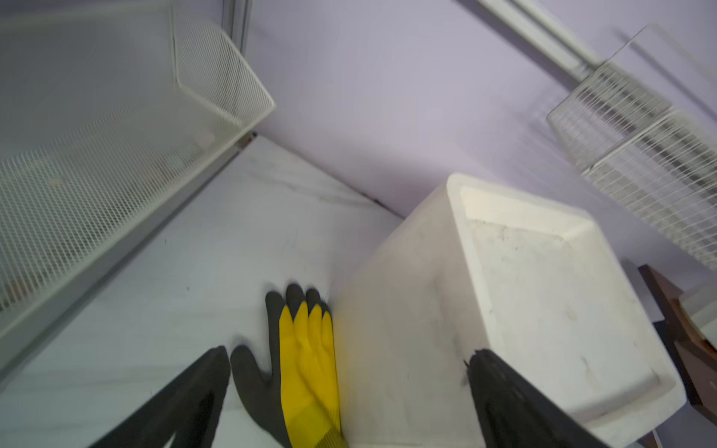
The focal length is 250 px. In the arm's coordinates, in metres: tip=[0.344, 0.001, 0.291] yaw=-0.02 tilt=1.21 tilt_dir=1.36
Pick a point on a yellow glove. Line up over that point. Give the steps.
Yellow glove: at (306, 360)
Going straight down, the gripper lands at: (245, 418)
Gap right in the image ~ 0.060 m
Gap up in the image ~ 0.058 m
Image right, in the arm's axes = (cos(yaw), sin(yaw)) = (cos(-0.02), sin(-0.02)) = (1.000, -0.020)
Image up, in the arm's axes = (-sin(yaw), cos(yaw)) = (0.020, 1.000)
Move = gap right * image right + gap up * image up = 0.060 * (1.000, -0.020) + 0.058 * (0.020, 1.000) = (0.061, 0.057) m
New position = tip + move = (0.344, 0.001) + (0.061, 0.057) = (0.405, 0.058) m
Length of the move = sqrt(0.061**2 + 0.057**2) = 0.083 m
Lined up already (within 0.02 m)? 0.083 >= 0.02, so no
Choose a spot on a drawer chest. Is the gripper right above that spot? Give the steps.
Drawer chest: at (505, 302)
Going straight down, the gripper lands at: (245, 418)
Gap right in the image ~ 0.163 m
Gap up in the image ~ 0.065 m
Image right, in the arm's axes = (cos(yaw), sin(yaw)) = (cos(-0.02), sin(-0.02)) = (1.000, -0.020)
Image up, in the arm's axes = (-sin(yaw), cos(yaw)) = (0.020, 1.000)
Move = gap right * image right + gap up * image up = 0.163 * (1.000, -0.020) + 0.065 * (0.020, 1.000) = (0.164, 0.062) m
New position = tip + move = (0.344, 0.001) + (0.164, 0.062) = (0.508, 0.063) m
Length of the move = sqrt(0.164**2 + 0.062**2) = 0.175 m
Lined up (within 0.02 m)? 0.175 >= 0.02, so no
